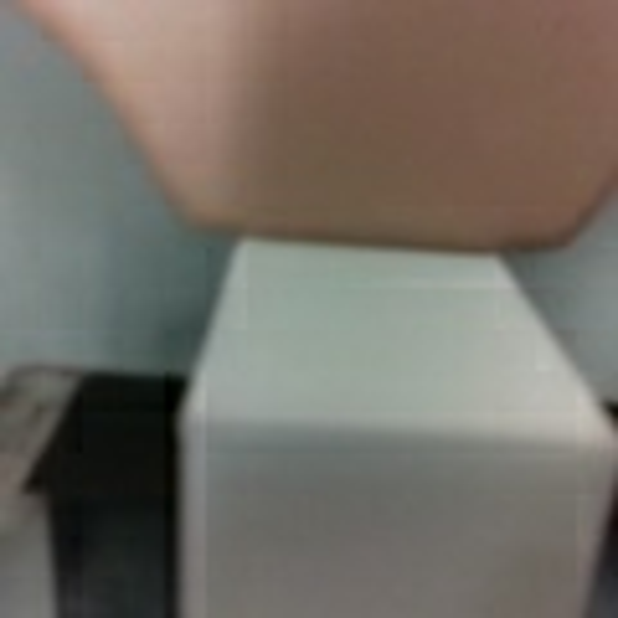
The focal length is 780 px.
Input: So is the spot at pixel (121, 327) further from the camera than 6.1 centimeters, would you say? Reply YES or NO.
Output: YES
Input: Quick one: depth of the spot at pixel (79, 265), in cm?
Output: Around 8.4 centimeters.
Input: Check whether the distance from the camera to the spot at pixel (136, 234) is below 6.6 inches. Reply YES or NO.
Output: YES
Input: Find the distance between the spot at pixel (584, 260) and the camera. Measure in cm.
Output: Roughly 8.4 centimeters from the viewpoint.
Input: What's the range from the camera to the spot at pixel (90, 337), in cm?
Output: 8.5 centimeters.
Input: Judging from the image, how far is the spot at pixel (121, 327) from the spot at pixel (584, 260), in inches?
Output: They're about 2.0 inches apart.
